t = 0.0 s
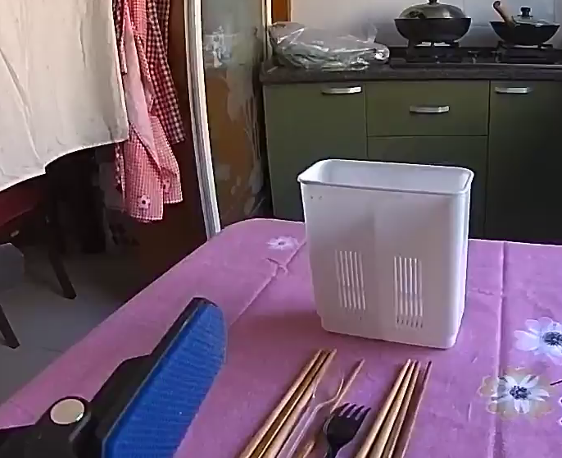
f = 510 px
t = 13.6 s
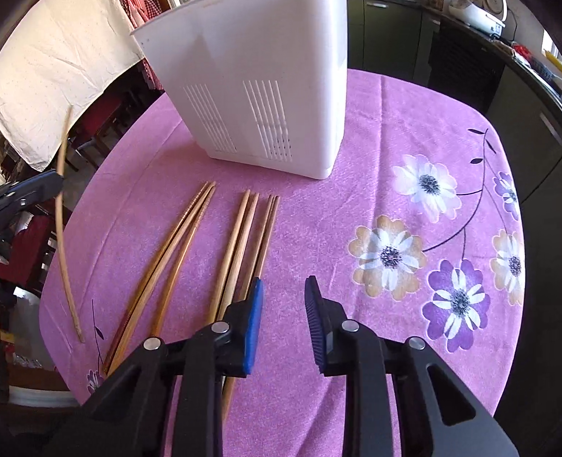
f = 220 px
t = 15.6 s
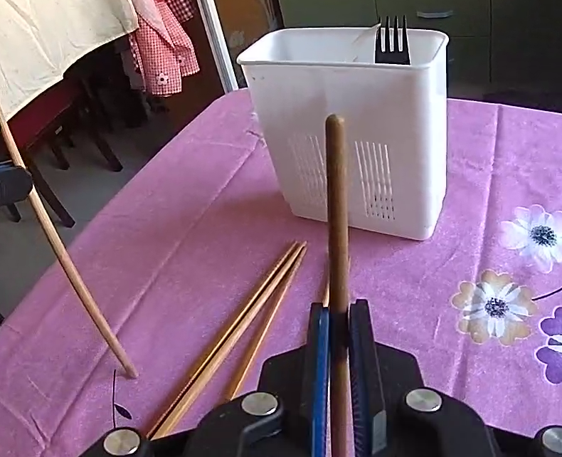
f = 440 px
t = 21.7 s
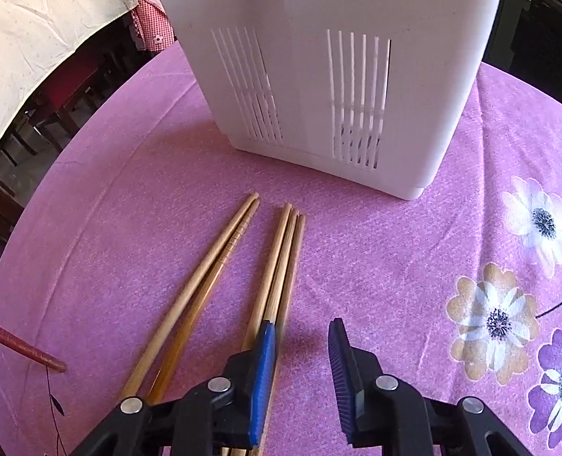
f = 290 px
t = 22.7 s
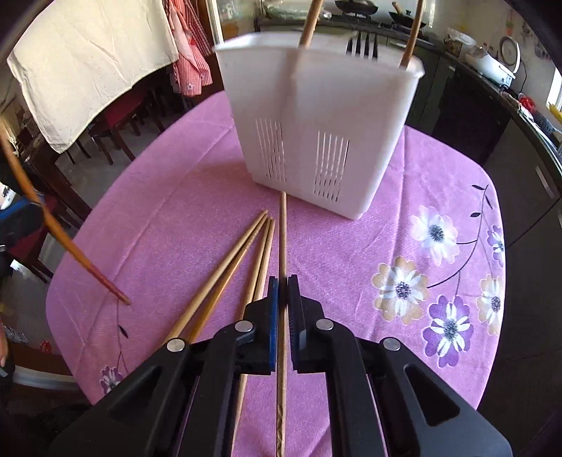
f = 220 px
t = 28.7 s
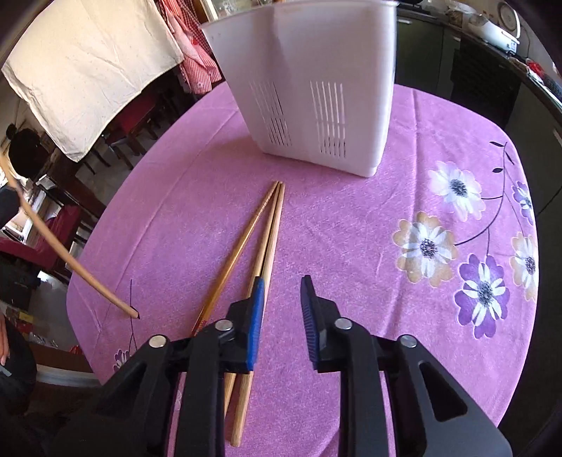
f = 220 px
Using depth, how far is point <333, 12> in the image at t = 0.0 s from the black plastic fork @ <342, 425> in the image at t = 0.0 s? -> About 2168 mm apart.
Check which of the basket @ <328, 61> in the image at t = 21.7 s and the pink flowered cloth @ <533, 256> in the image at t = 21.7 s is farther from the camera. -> That's the pink flowered cloth.
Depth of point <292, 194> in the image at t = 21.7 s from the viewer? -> Estimated at 167 mm.
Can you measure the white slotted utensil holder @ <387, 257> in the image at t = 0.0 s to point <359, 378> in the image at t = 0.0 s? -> Close to 109 mm.
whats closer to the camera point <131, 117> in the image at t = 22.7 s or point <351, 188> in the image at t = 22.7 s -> Point <351, 188> in the image at t = 22.7 s, it seems.
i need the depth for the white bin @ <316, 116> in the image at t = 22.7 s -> That's 128 mm.
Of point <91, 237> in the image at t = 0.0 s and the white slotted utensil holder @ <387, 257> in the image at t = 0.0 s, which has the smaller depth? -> The white slotted utensil holder @ <387, 257> in the image at t = 0.0 s, by the look of it.
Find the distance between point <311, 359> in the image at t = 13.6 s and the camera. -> Roughly 128 mm.
